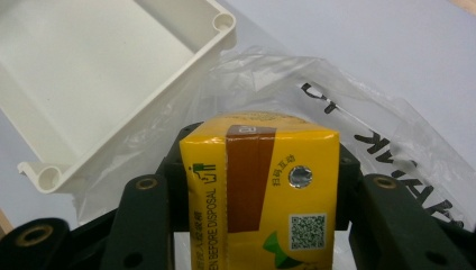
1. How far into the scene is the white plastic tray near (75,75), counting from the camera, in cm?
28.4
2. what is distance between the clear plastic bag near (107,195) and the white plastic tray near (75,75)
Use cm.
18.4
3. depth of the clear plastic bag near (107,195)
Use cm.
17.4
